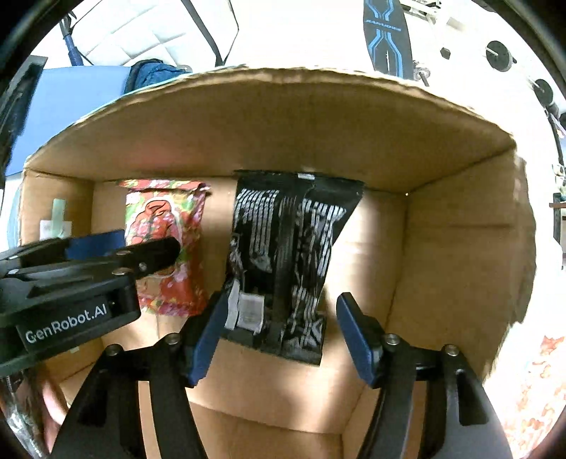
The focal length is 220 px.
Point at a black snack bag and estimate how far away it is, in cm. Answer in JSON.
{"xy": [289, 219], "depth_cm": 14.1}
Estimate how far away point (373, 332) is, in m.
0.08
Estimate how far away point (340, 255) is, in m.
0.15
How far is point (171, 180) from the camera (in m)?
0.16
